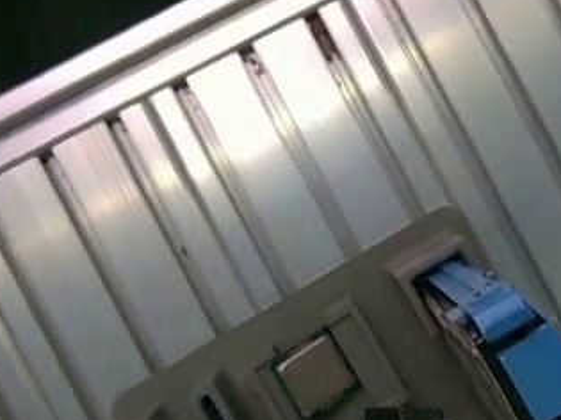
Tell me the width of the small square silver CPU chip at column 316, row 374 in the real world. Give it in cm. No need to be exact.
Something like 3 centimetres.
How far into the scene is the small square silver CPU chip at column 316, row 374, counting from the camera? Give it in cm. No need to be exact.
Depth: 36 centimetres.
